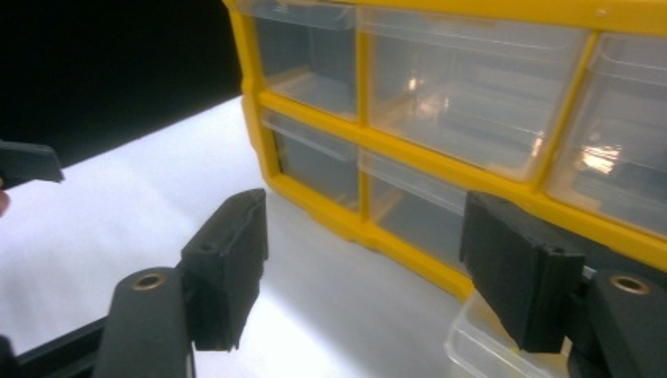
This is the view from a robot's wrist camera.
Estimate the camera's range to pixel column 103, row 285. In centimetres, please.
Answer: 30.4
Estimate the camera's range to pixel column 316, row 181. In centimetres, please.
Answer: 34.2
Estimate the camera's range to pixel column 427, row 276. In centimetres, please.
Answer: 27.6
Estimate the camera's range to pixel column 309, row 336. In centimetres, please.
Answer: 25.5
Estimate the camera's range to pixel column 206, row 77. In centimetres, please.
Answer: 56.8
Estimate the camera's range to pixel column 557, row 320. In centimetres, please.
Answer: 7.2
